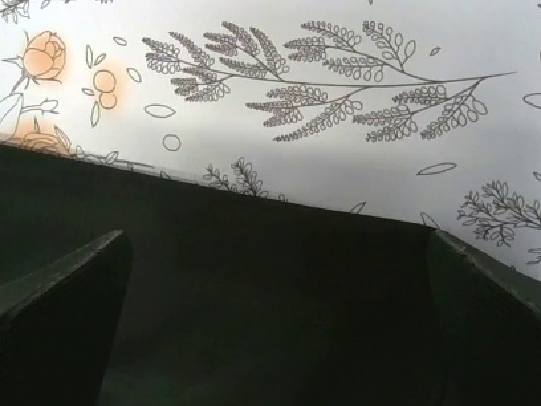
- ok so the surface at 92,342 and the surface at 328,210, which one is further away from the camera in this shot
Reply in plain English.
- The surface at 328,210 lies farther out.
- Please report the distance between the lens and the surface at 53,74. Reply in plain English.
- Roughly 183 millimetres.
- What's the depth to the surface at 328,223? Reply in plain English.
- 161 millimetres, roughly.
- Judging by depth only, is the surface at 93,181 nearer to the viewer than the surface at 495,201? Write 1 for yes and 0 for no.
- 0
